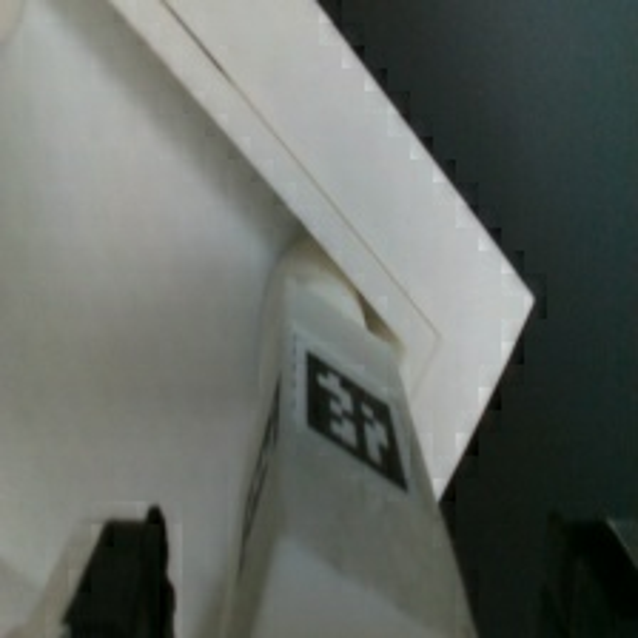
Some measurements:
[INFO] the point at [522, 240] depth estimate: 6.2 inches
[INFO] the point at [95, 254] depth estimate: 5.6 inches
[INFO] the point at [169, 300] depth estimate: 5.8 inches
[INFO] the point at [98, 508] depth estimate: 6.3 inches
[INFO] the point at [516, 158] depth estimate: 6.0 inches
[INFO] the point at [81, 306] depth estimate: 5.7 inches
